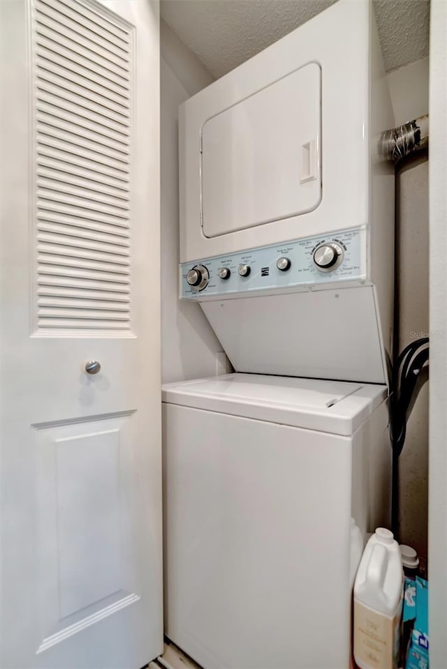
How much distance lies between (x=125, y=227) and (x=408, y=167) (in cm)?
149

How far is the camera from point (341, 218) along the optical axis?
1104 mm

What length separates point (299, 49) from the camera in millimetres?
1200

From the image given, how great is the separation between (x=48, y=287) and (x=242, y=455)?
842mm

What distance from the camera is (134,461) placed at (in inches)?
48.8

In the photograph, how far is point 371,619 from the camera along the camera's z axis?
34.3 inches

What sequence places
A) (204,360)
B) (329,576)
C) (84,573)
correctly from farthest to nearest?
(204,360)
(84,573)
(329,576)

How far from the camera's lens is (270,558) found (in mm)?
1024

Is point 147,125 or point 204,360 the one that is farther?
point 204,360

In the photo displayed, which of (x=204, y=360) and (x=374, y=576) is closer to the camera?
(x=374, y=576)

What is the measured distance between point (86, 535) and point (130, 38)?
179 centimetres

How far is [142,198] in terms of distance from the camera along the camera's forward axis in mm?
1263

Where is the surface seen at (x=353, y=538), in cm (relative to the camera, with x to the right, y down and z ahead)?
(37, 57, 91)

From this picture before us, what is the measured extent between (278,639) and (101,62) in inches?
78.8

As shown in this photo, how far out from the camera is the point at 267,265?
1301 millimetres

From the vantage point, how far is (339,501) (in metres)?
0.88

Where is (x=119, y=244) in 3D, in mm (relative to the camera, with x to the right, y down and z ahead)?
(-388, -334, 1200)

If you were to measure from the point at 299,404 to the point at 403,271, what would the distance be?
1.13 m

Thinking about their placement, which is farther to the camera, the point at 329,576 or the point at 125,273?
the point at 125,273

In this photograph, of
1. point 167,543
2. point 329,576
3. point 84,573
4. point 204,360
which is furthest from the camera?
point 204,360

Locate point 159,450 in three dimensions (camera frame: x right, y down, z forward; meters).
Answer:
(-0.26, 0.48, 1.32)

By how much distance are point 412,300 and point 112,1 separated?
1.78 metres

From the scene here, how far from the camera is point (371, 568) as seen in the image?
0.94 meters
